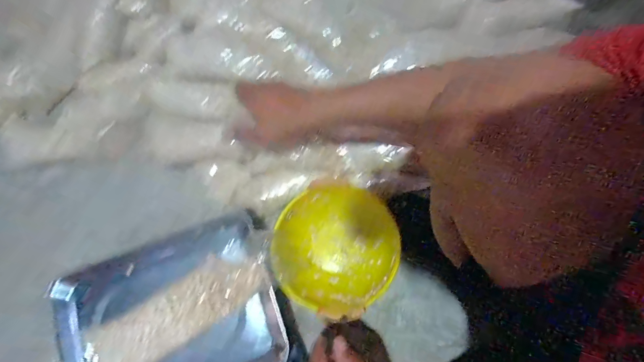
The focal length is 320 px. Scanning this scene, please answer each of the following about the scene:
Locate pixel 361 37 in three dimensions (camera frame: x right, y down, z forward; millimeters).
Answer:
(73, -267, 593)

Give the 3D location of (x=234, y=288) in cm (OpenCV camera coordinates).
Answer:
(-13.0, 15.9, 47.3)

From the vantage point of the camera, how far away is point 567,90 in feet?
1.402

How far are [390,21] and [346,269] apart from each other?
46.3 cm

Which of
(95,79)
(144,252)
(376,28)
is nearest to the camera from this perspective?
(144,252)

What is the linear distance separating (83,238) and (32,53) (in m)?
0.418

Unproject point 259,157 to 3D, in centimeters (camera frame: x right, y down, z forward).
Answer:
(-11.8, -4.4, 59.7)

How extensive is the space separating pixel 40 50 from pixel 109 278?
0.553 metres

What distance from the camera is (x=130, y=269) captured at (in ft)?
1.681

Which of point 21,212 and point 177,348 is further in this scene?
point 21,212

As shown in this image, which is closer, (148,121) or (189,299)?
(189,299)

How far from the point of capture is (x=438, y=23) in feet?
1.877

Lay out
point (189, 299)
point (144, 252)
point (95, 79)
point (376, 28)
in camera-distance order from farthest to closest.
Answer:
point (95, 79) → point (376, 28) → point (144, 252) → point (189, 299)

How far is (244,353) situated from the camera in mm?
477

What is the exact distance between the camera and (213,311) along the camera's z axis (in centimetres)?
45.6

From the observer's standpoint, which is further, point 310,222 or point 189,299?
point 310,222

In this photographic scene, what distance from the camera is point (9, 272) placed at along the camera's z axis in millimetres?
638

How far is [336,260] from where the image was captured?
0.599m

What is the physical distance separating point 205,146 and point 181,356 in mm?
349

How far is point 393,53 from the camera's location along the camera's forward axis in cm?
58.3

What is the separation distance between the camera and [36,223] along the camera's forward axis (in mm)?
669

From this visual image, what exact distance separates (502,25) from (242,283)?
63.3cm

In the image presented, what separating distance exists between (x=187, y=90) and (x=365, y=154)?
0.355 metres
